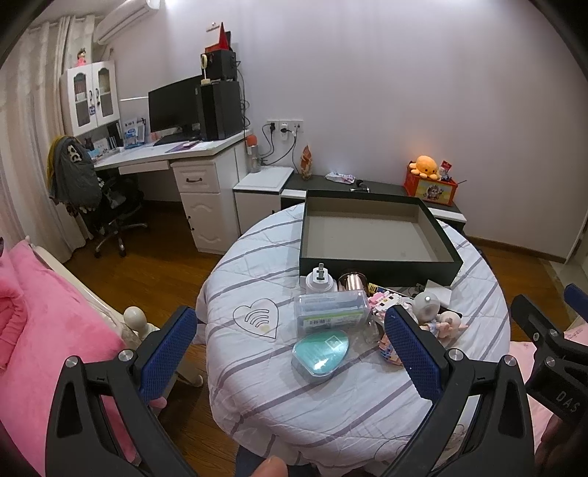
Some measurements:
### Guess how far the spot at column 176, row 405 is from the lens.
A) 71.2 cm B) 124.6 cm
A

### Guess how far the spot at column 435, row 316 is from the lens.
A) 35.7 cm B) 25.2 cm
B

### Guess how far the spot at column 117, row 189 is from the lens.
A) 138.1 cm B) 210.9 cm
A

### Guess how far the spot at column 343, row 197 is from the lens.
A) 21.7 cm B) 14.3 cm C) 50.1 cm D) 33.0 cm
C

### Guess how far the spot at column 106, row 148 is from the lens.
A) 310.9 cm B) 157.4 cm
B

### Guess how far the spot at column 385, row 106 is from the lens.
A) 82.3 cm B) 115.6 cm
B

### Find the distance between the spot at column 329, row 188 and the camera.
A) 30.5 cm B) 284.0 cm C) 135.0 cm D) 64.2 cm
C

